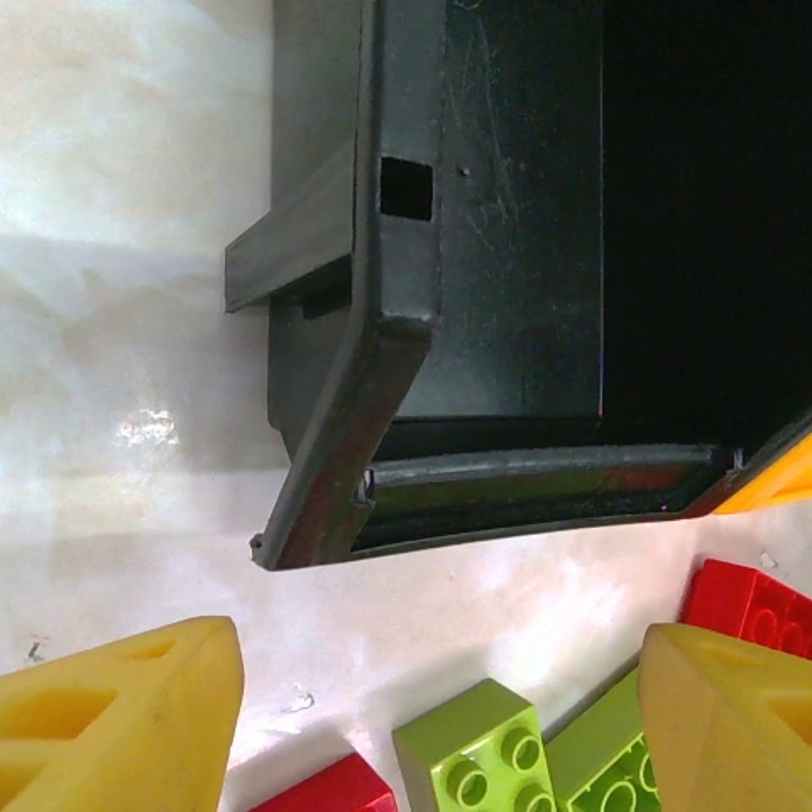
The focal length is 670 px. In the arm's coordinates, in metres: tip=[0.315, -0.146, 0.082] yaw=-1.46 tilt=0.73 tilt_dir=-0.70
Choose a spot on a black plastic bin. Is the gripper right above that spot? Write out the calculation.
Black plastic bin: pixel (572, 252)
Spot straight below the gripper: (277, 567)
Error right in the picture: about 0.084 m
Error up in the picture: about 0.082 m
Picture right, in the arm's axes = (cos(yaw), sin(yaw)) = (cos(-1.46), sin(-1.46)) = (0.111, -0.994)
Picture up, in the arm's axes = (-sin(yaw), cos(yaw)) = (0.994, 0.111)
Move = error right * picture right + error up * picture up = 0.084 * (0.111, -0.994) + 0.082 * (0.994, 0.111) = (0.091, -0.074) m
Goal = tip + move = (0.315, -0.146) + (0.091, -0.074) = (0.406, -0.220) m
Distance to move = sqrt(0.091^2 + (-0.074)^2) = 0.117 m
Lined up (within 0.02 m)? 0.117 >= 0.02, so no
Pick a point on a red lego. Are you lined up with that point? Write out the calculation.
Red lego: pixel (738, 601)
Spot straight below the gripper: (277, 567)
Error right in the picture: about 0.142 m
Error up in the picture: about -0.023 m
Picture right, in the arm's axes = (cos(yaw), sin(yaw)) = (cos(-1.46), sin(-1.46)) = (0.111, -0.994)
Picture up, in the arm's axes = (-sin(yaw), cos(yaw)) = (0.994, 0.111)
Move = error right * picture right + error up * picture up = 0.142 * (0.111, -0.994) + (-0.023) * (0.994, 0.111) = (-0.007, -0.144) m
Goal = tip + move = (0.315, -0.146) + (-0.007, -0.144) = (0.308, -0.290) m
Distance to move = sqrt((-0.007)^2 + (-0.144)^2) = 0.144 m
Lined up (within 0.02 m)? 0.144 >= 0.02, so no
